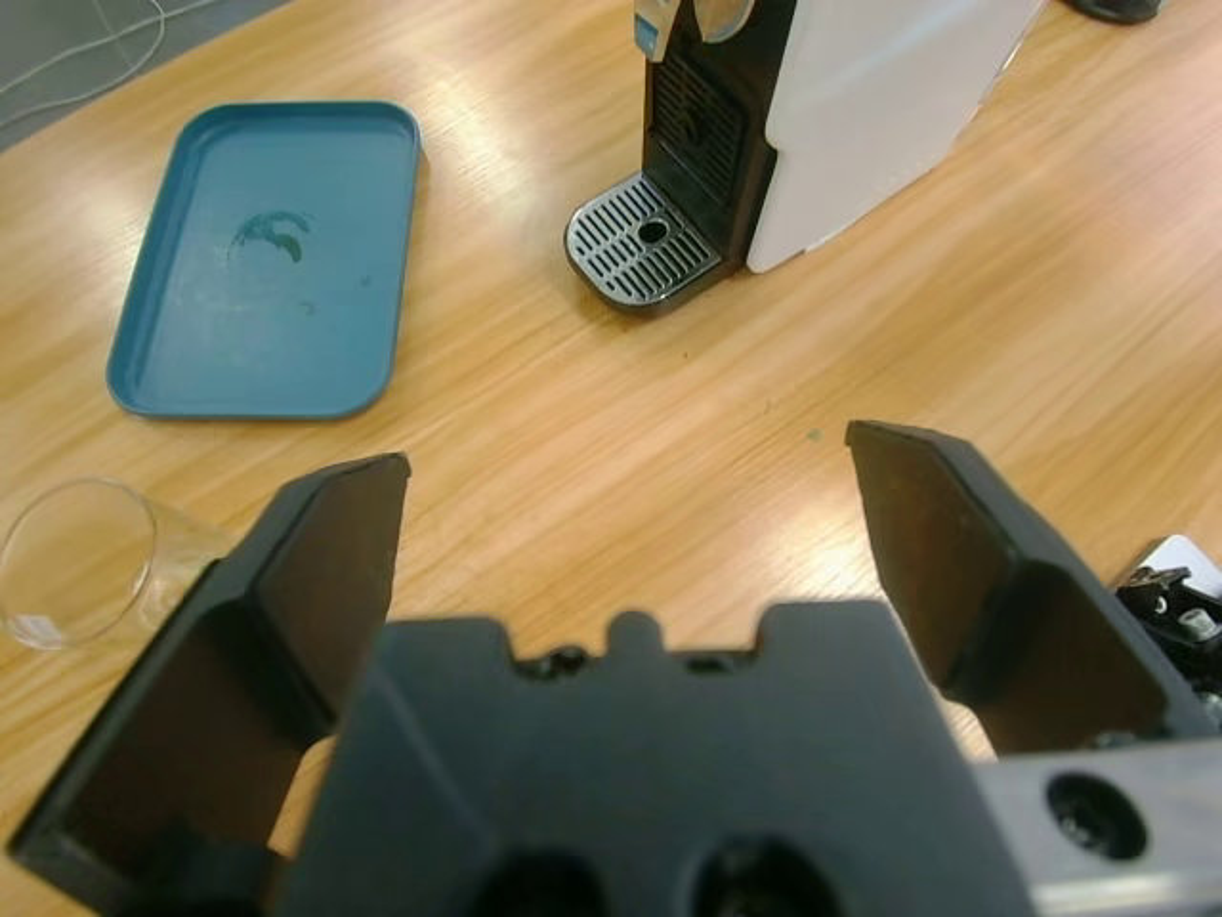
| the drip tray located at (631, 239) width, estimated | 9 centimetres |
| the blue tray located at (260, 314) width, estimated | 17 centimetres |
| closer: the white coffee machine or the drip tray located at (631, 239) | the white coffee machine |
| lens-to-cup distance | 31 centimetres |
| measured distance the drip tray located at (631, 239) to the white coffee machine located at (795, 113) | 12 centimetres |
